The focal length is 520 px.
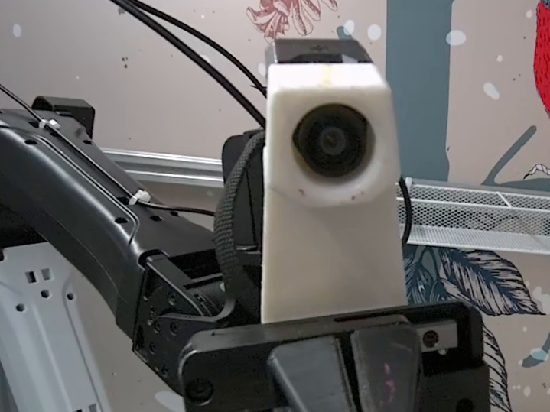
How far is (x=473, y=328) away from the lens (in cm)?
17.1

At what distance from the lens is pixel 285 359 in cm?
15.4

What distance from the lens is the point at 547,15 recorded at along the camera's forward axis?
0.634 m

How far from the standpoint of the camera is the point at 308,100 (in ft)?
0.477

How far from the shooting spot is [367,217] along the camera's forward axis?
163 millimetres

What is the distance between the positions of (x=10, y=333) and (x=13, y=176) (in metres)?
0.120

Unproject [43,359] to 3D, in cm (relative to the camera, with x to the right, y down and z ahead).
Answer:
(-16.4, 11.2, 44.8)

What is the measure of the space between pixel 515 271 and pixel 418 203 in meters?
0.187

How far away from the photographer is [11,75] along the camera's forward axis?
76.9 centimetres

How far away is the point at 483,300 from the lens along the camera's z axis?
698 mm

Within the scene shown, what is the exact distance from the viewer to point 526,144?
2.158 ft

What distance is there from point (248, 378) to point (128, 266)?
0.570ft

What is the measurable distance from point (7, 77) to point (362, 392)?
73.0 cm

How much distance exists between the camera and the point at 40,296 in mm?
454

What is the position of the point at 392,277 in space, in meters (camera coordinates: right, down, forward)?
(0.040, 0.022, 0.173)

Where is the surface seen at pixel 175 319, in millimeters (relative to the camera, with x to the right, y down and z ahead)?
(-48, 57, 293)

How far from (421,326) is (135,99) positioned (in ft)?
2.065

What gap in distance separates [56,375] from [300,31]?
45.4 cm
